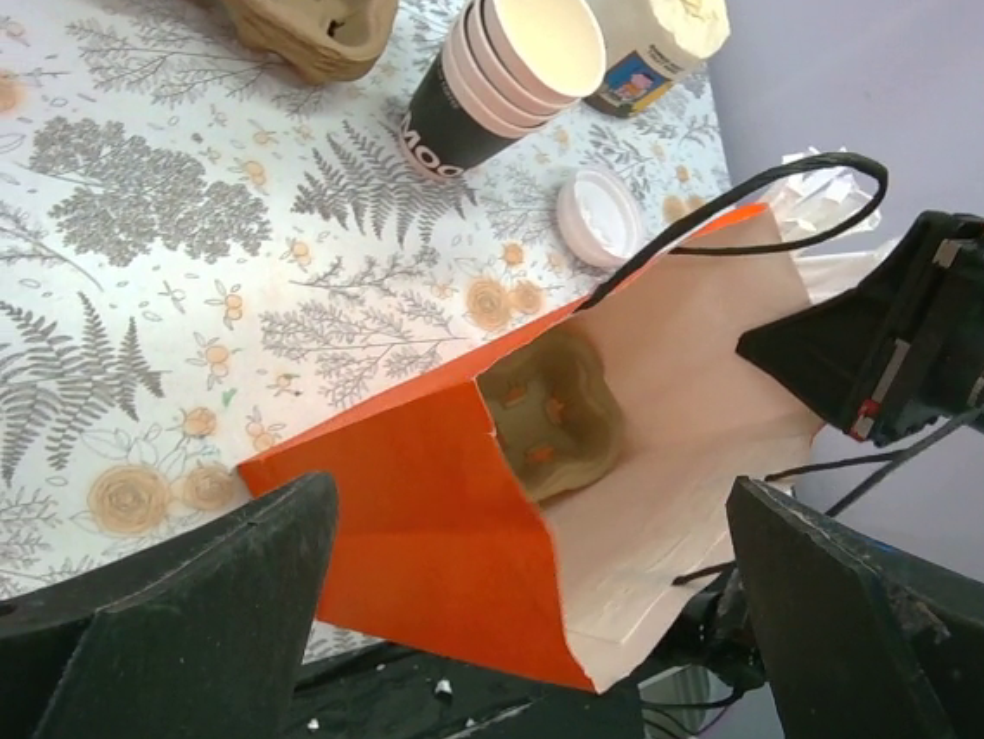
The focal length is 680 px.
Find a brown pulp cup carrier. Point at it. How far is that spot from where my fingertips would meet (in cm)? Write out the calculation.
Where the fingertips would meet: pixel (533, 495), depth: about 14.9 cm
Brown pulp cup carrier: pixel (324, 56), depth: about 42.8 cm
Ahead = object depth - fingertip depth = 42.8 - 14.9 = 27.9 cm
Right of the fingertips: about -13.6 cm
Down from the fingertips: about -24.5 cm
Straight-line distance = sqrt(ahead^2 + right^2 + down^2) = sqrt(27.9^2 + (-13.6)^2 + (-24.5)^2) = 39.5 cm
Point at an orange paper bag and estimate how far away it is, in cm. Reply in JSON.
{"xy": [459, 526], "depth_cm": 25.1}
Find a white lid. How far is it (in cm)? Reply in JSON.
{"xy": [600, 224], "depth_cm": 61.6}
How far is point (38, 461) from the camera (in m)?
0.35
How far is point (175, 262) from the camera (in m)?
0.41
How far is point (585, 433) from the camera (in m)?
0.45
